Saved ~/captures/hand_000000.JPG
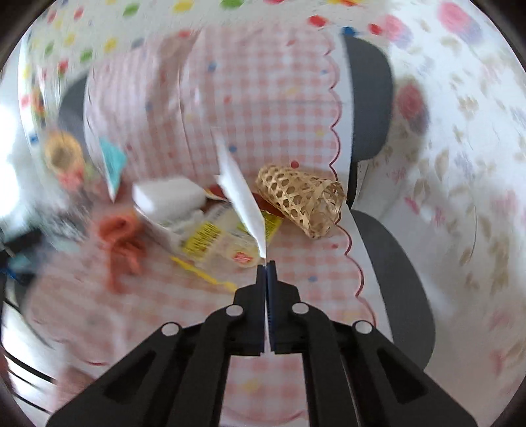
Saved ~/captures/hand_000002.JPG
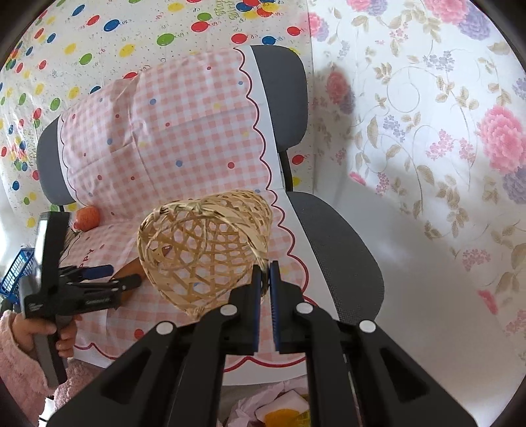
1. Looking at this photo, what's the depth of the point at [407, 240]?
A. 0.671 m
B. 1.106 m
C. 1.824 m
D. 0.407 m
D
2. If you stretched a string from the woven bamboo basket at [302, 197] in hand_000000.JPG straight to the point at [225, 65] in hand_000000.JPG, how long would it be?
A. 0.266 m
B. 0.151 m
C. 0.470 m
A
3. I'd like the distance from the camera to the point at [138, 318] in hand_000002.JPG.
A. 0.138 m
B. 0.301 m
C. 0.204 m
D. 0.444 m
C
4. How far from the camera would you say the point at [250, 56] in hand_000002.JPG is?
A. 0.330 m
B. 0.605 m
A
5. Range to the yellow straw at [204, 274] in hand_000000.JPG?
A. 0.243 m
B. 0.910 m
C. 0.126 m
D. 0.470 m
A
